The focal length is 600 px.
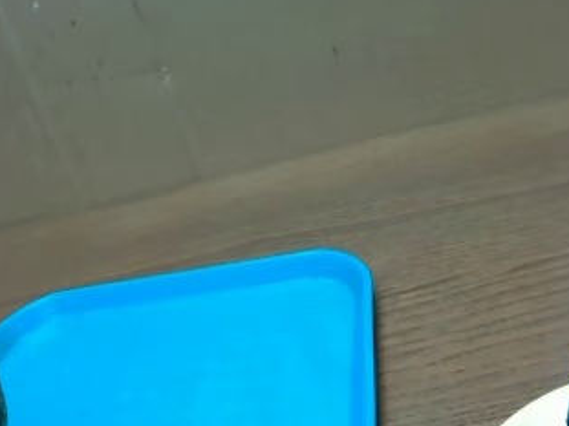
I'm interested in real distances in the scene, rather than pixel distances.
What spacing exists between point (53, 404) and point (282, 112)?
34.9 cm

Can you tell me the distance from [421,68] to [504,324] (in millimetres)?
315

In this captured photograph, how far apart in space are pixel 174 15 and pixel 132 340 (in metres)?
0.318

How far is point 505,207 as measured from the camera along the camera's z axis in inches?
17.39

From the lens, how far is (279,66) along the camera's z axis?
1.929ft

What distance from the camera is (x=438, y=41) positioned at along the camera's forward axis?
0.566 m

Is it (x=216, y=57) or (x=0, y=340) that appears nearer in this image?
(x=0, y=340)

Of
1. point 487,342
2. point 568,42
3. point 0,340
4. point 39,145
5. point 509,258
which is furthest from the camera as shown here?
point 39,145

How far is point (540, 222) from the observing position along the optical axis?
1.358 ft

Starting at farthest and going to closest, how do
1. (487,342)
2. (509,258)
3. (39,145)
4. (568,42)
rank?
(39,145), (568,42), (509,258), (487,342)

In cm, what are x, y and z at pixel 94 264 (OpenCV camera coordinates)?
(-17.6, 4.7, 55.4)

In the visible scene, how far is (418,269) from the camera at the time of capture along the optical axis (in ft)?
1.340

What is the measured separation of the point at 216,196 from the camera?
23.83 inches

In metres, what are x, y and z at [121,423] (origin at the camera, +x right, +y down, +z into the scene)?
(-0.097, 0.125, 0.361)

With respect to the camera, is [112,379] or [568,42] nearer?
[112,379]

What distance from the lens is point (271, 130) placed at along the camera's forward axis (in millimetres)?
622

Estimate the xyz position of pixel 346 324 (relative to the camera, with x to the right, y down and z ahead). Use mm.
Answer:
(39, 70, 379)

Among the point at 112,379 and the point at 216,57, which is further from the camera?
the point at 216,57

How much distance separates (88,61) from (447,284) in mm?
423

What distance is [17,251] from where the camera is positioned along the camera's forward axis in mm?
627

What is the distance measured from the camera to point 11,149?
65.2cm

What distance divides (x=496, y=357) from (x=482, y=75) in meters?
0.344

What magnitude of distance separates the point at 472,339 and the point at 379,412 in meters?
0.070
